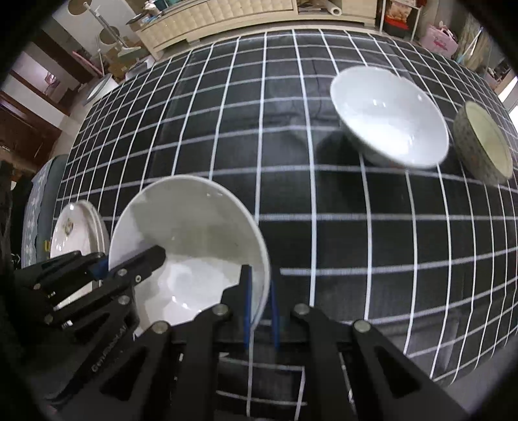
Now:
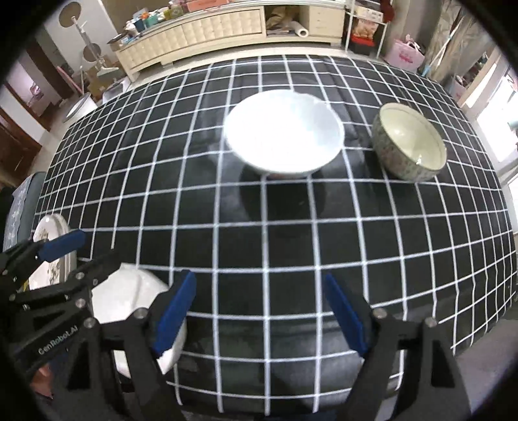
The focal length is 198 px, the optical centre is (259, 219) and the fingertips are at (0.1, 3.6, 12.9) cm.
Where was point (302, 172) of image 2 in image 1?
[418, 164]
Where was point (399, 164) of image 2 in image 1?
[482, 166]
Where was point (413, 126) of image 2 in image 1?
[486, 129]
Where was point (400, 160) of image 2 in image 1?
[484, 163]
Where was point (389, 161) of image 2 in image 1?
[474, 162]
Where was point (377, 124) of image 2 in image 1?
[465, 123]
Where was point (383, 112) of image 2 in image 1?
[468, 111]
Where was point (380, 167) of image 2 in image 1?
[459, 164]
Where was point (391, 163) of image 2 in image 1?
[476, 164]
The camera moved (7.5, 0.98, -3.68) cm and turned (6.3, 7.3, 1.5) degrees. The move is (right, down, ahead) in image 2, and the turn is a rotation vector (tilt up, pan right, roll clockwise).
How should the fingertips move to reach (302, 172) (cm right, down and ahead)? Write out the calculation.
In image 1: (418, 164)
Lens distortion: too large to triangulate
Estimated depth ~ 17.1 cm
Right of the camera ~ 3.9 cm
Down from the camera ~ -4.3 cm
Offset = (right, down, depth) - fingertips = (3.9, -4.3, 17.1) - (0.1, 3.6, 12.9) = (3.8, -7.9, 4.2) cm
Would closing now pinch that exact spot? no
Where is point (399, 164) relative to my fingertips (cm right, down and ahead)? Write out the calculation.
In image 1: (482, 166)
Lens distortion: too large to triangulate
Estimated depth ~ 18.5 cm
Right of the camera ~ 16.6 cm
Down from the camera ~ -6.6 cm
Offset = (right, down, depth) - fingertips = (16.6, -6.6, 18.5) - (0.1, 3.6, 12.9) = (16.5, -10.2, 5.6) cm
Would closing now pinch that exact spot? no
